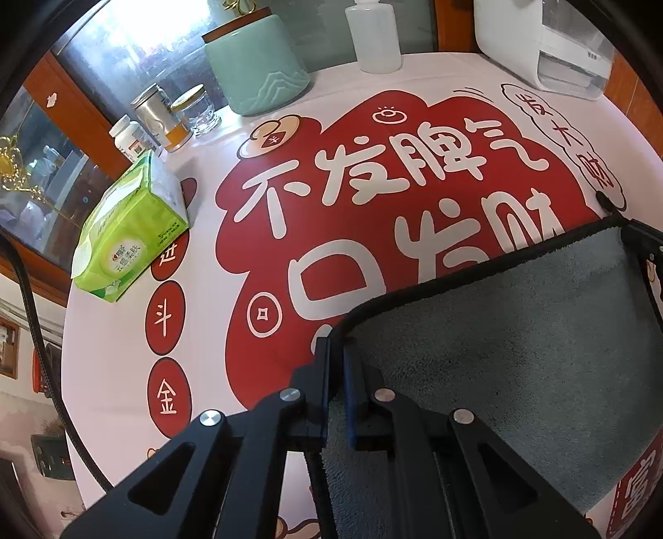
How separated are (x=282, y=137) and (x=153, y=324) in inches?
8.61

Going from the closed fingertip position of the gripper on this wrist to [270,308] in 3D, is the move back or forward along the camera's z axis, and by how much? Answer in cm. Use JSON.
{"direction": "forward", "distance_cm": 3.0}

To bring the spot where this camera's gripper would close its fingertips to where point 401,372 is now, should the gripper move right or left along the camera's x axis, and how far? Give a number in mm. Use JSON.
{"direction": "right", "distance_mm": 38}

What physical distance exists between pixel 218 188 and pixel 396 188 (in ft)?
0.549

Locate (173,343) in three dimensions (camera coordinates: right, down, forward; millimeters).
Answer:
(-122, 49, 169)

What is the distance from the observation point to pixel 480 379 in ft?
0.361

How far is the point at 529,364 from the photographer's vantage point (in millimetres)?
104

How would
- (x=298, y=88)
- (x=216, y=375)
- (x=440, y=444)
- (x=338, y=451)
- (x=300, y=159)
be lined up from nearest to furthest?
(x=440, y=444)
(x=338, y=451)
(x=216, y=375)
(x=300, y=159)
(x=298, y=88)

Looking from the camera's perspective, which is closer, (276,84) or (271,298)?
(271,298)

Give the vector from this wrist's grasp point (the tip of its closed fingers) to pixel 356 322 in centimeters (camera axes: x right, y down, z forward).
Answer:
(1.5, -1.2, 0.9)

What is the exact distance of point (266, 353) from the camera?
149 mm

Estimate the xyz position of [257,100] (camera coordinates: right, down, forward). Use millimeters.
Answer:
(-86, -215, 241)

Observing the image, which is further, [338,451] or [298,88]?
[298,88]

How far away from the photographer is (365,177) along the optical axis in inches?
7.22

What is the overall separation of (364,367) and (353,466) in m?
0.064

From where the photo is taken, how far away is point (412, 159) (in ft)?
0.593

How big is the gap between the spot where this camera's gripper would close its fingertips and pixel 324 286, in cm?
4.1

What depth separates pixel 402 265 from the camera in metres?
0.150

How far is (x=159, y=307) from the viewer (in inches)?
7.34

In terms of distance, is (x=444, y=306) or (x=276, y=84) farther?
(x=276, y=84)

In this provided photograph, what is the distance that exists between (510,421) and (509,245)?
4.30 inches

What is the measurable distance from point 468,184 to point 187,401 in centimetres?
26.1

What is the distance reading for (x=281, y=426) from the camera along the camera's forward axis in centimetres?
6.5

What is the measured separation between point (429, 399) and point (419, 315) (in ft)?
0.151

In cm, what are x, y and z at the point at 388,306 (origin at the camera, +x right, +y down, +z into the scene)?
(3.3, 1.4, 13.9)

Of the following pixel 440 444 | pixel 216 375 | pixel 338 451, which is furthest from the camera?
pixel 216 375

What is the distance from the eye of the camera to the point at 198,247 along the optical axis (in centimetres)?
19.8
